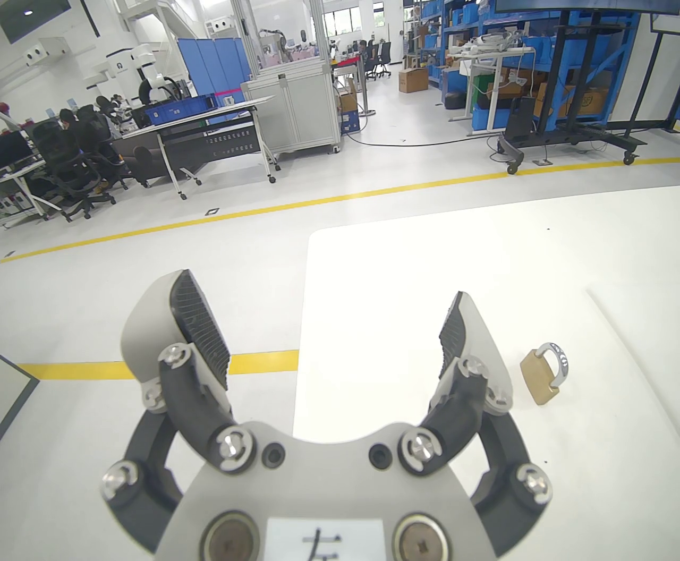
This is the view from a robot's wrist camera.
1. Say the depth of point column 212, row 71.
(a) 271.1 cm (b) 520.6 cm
b
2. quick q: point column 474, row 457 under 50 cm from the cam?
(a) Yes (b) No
a
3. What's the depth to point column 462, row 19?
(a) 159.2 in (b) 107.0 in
a
